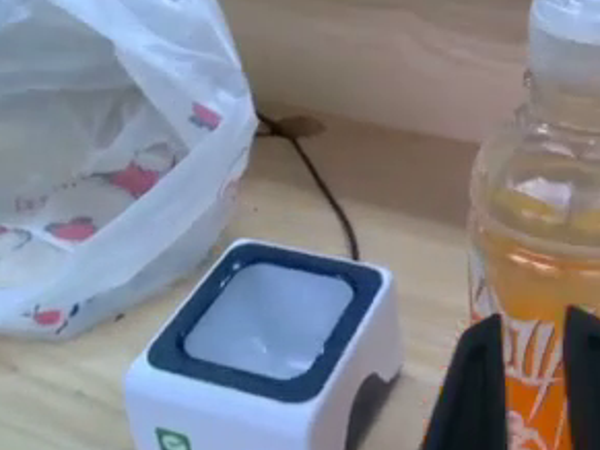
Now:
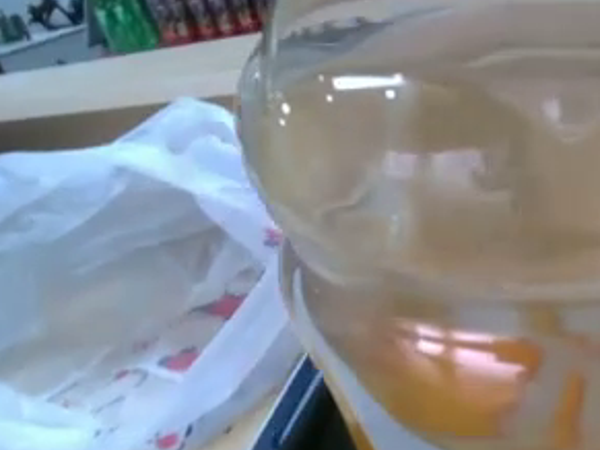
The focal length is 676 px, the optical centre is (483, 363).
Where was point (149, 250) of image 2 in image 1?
[49, 96]
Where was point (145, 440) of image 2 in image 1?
[21, 312]
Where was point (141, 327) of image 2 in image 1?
[28, 182]
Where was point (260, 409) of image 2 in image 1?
[163, 301]
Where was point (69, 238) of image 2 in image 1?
out of view
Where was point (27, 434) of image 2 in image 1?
out of view
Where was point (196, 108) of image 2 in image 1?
out of view
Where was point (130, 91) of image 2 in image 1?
out of view
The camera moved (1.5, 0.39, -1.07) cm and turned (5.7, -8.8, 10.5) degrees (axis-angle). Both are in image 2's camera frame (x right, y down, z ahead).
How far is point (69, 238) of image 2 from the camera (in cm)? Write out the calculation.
In image 1: out of view, so can't triangulate
Depth ≈ 57.9 cm
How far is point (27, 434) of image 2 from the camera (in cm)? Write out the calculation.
In image 1: out of view, so can't triangulate
Depth ≈ 46.5 cm
